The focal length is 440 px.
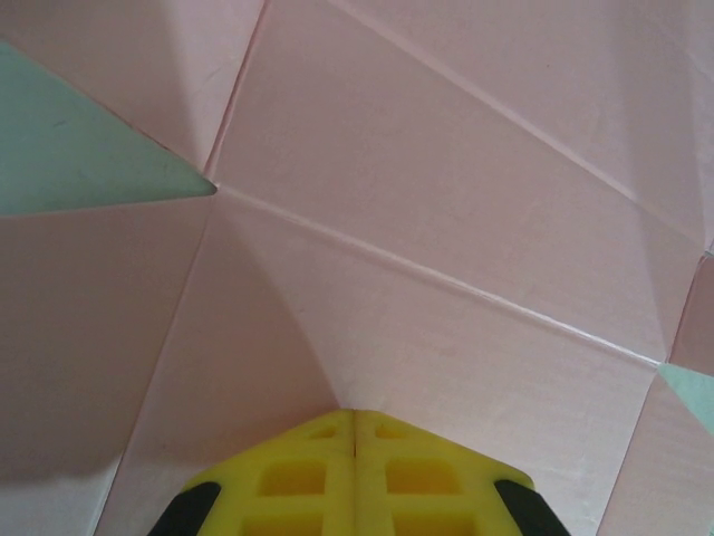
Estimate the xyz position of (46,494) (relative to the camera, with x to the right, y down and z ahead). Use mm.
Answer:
(-52, 38, 73)

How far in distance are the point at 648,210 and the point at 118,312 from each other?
0.137m

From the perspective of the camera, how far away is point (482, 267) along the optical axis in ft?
0.339

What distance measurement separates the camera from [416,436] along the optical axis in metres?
0.077

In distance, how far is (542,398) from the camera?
11.8 centimetres

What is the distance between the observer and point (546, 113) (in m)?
0.105

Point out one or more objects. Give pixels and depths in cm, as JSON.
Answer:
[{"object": "pink card", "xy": [446, 191], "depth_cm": 9.7}]

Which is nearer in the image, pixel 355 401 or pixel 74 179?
pixel 74 179

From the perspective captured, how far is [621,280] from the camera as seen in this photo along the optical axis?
0.407 feet

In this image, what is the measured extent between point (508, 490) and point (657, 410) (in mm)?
112

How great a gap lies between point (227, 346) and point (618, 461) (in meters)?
0.127

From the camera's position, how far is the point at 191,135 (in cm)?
7.5

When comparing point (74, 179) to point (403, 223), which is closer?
point (74, 179)

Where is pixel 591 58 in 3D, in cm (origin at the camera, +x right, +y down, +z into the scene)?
(6.0, -5.3, 10.9)

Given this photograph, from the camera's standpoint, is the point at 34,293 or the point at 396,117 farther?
the point at 396,117

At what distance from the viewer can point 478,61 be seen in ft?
0.313

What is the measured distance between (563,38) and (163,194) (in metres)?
0.098

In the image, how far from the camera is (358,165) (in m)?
0.088
